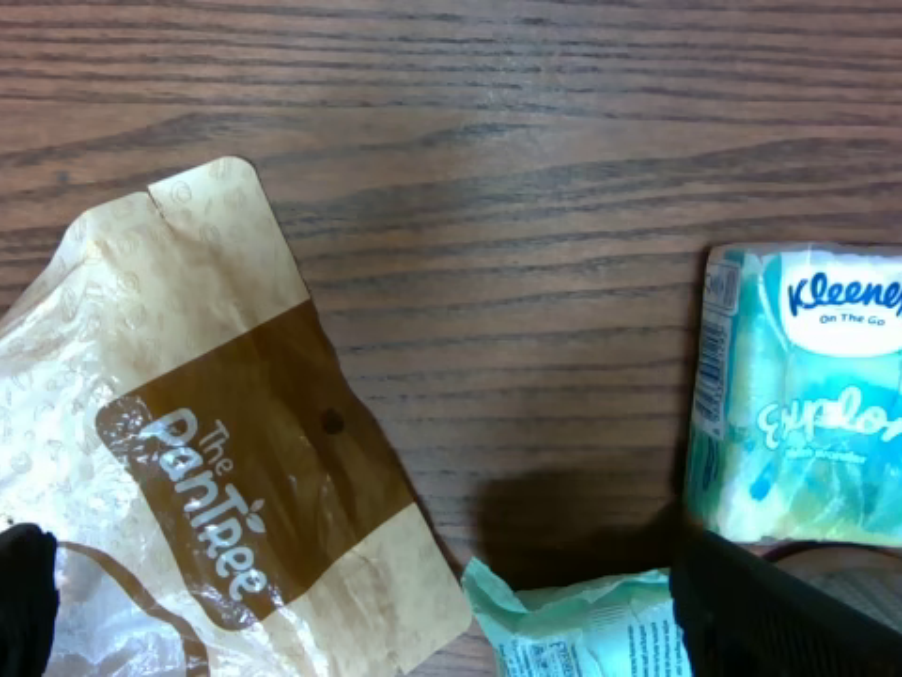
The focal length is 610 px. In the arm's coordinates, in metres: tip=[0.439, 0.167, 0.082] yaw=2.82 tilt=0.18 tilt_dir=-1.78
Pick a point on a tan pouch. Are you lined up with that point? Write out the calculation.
Tan pouch: pixel (151, 424)
Where the gripper would land: (388, 381)
Offset right in the image ≈ -0.057 m
Offset up in the image ≈ 0.000 m
Image right, in the arm's axes = (cos(yaw), sin(yaw)) = (cos(2.82), sin(2.82)) = (-0.949, 0.316)
Image up, in the arm's axes = (-sin(yaw), cos(yaw)) = (-0.316, -0.949)
Move = offset right · image right + offset up · image up = -0.057 · (-0.949, 0.316) + 0.000 · (-0.316, -0.949) = (0.054, -0.018) m
New position = tip + move = (0.439, 0.167) + (0.054, -0.018) = (0.493, 0.149) m
Distance to move = √(0.054² + (-0.018)²) = 0.057 m
Lined up (within 0.02 m)? 0.057 ≥ 0.02, so no
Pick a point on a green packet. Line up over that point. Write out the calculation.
Green packet: pixel (594, 629)
Where the gripper would land: (388, 381)
Offset right in the image ≈ 0.054 m
Offset up in the image ≈ -0.054 m
Image right, in the arm's axes = (cos(yaw), sin(yaw)) = (cos(2.82), sin(2.82)) = (-0.949, 0.316)
Image up, in the arm's axes = (-sin(yaw), cos(yaw)) = (-0.316, -0.949)
Move = offset right · image right + offset up · image up = 0.054 · (-0.949, 0.316) + (-0.054) · (-0.316, -0.949) = (-0.034, 0.068) m
New position = tip + move = (0.439, 0.167) + (-0.034, 0.068) = (0.405, 0.235) m
Distance to move = √((-0.034)² + 0.068²) = 0.076 m
Lined up before moving (within 0.02 m)? 0.076 ≥ 0.02, so no
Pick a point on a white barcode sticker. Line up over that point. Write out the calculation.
White barcode sticker: pixel (715, 322)
Where the gripper would land: (388, 381)
Offset right in the image ≈ 0.084 m
Offset up in the image ≈ 0.023 m
Image right, in the arm's axes = (cos(yaw), sin(yaw)) = (cos(2.82), sin(2.82)) = (-0.949, 0.316)
Image up, in the arm's axes = (-sin(yaw), cos(yaw)) = (-0.316, -0.949)
Move = offset right · image right + offset up · image up = 0.084 · (-0.949, 0.316) + 0.023 · (-0.316, -0.949) = (-0.087, 0.005) m
New position = tip + move = (0.439, 0.167) + (-0.087, 0.005) = (0.352, 0.172) m
Distance to move = √((-0.087)² + 0.005²) = 0.087 m
Lined up before moving (within 0.02 m)? 0.087 ≥ 0.02, so no
